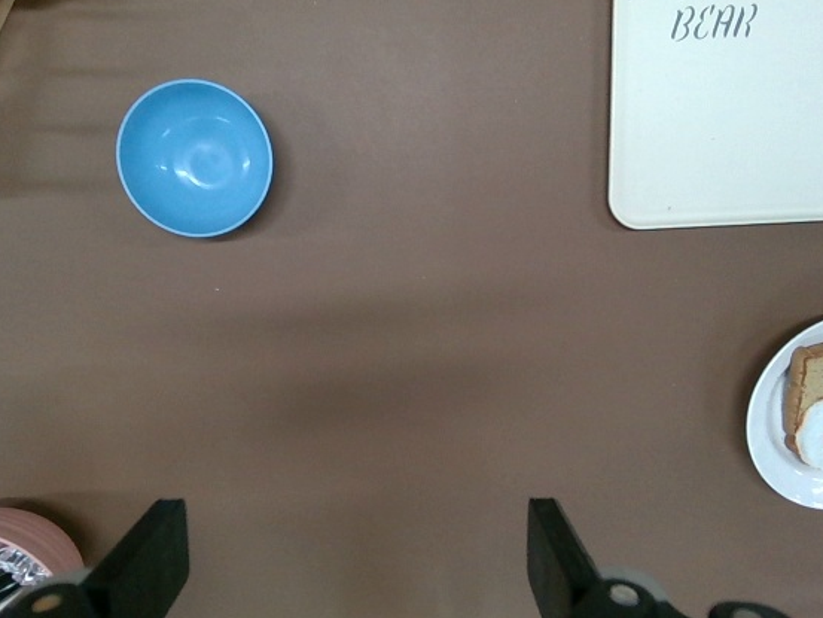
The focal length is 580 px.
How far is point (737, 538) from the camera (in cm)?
65.5
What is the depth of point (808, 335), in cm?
57.9
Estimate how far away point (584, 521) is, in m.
0.641
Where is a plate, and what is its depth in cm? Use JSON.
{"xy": [813, 487], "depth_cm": 62.9}
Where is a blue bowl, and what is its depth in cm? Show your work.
Location: (194, 151)
Opposite edges: (194, 79), (194, 236)
Size in the image = 236 - 79 = 157 px
Actual size: about 13.5 cm
Depth = focal length * actual size / size in the image = 580 * 13.5 / 157 = 49.9 cm
